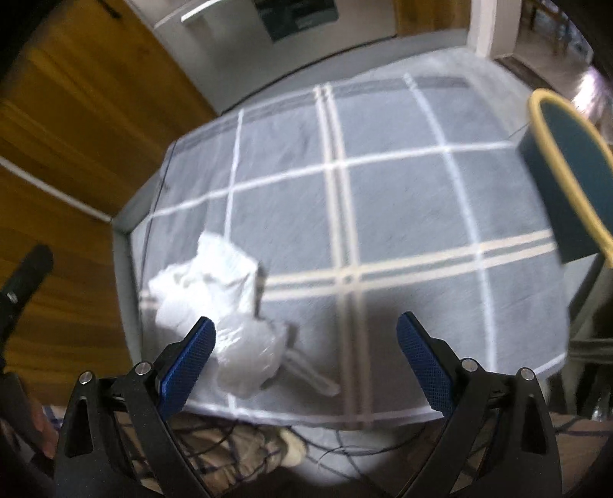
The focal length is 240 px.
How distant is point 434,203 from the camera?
0.195m

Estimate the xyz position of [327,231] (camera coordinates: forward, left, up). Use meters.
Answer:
(0.216, -0.019, 0.020)

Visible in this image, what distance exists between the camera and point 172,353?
0.076 m

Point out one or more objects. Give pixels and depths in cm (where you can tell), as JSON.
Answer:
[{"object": "wrapper", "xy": [253, 356], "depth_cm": 17.1}, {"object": "paper", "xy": [207, 280], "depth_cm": 20.6}, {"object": "clear stick", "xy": [310, 372]}]

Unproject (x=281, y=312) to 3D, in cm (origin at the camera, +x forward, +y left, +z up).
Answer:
(20.6, 2.3, -5.3)

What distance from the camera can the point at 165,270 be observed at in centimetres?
22.9

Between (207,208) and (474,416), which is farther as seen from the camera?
(207,208)

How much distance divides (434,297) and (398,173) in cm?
12.2

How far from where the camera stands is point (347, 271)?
0.202 metres

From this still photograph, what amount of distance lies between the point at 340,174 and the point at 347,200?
1.25 inches

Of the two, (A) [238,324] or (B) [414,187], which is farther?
(B) [414,187]

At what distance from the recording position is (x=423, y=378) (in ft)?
0.252

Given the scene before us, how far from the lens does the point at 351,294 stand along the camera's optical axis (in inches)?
7.72

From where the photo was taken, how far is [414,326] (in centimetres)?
9.1

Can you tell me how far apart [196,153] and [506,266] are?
15.97 inches

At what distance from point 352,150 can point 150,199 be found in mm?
645

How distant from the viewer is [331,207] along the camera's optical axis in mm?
222

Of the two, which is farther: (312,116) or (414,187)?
(312,116)
